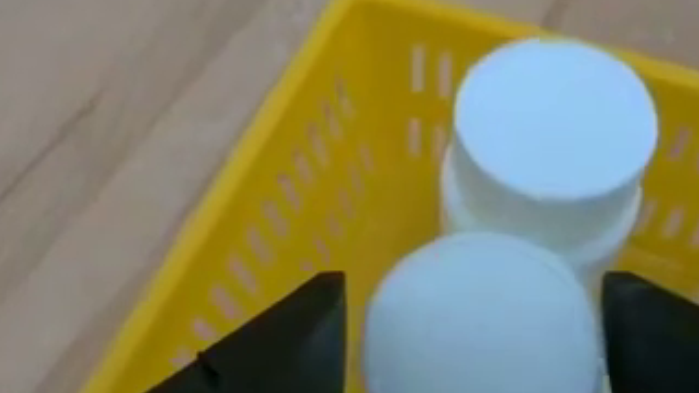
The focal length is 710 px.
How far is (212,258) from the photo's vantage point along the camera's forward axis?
14.0 cm

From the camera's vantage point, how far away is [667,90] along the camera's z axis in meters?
0.14

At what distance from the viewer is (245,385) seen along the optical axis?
7.0 centimetres

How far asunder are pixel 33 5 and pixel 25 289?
0.364ft

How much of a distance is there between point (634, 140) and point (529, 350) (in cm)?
4.4

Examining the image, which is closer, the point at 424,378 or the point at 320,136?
the point at 424,378

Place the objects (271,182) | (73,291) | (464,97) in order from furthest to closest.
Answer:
(73,291) > (271,182) > (464,97)

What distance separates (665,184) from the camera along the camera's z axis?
6.41 inches

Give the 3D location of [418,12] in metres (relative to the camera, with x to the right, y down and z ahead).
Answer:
(0.016, -0.043, 0.164)

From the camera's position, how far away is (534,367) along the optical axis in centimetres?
9.7

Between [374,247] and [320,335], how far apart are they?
0.11 meters

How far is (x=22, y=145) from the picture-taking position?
0.740 feet

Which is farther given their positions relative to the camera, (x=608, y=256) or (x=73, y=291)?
(x=73, y=291)

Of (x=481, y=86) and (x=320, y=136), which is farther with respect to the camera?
(x=320, y=136)

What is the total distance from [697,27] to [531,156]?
13.7cm

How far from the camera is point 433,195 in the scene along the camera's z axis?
198mm

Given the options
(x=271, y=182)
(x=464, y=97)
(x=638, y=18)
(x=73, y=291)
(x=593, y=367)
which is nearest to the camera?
(x=593, y=367)

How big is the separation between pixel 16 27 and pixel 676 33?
8.76 inches

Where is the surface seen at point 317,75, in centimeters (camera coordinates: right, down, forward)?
(-0.7, -2.7, 15.6)

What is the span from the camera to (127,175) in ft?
0.70

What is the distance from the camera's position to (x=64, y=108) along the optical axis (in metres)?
0.23

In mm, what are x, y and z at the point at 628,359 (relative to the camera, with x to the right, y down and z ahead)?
(37, 22, 92)
